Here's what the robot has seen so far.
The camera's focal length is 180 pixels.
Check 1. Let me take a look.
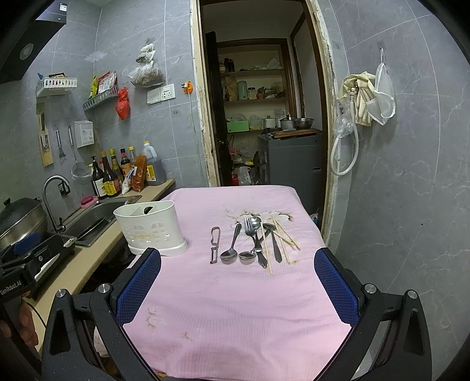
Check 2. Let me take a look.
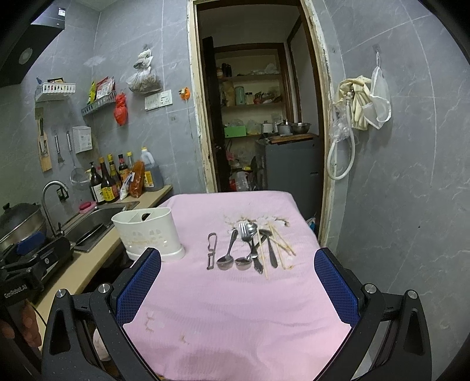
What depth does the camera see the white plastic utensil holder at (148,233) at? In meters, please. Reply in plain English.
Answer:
About 0.392 m.
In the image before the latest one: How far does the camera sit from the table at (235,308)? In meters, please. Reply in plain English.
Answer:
It's 0.269 m away.
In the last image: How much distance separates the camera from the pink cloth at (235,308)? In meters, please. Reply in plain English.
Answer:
It's 0.280 m away.
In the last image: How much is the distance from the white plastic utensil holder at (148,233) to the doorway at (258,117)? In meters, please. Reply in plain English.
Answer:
About 2.106 m.
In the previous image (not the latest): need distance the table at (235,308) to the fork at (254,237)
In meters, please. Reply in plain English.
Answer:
Estimated: 0.212 m.
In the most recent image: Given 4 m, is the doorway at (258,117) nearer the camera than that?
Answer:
yes
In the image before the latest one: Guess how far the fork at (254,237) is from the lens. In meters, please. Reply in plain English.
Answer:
Somewhere near 0.457 m.
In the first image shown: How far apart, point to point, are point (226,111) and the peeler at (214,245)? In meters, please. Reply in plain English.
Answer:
About 2.042 m.
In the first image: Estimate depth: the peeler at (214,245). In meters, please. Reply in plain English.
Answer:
Roughly 0.451 m from the viewpoint.
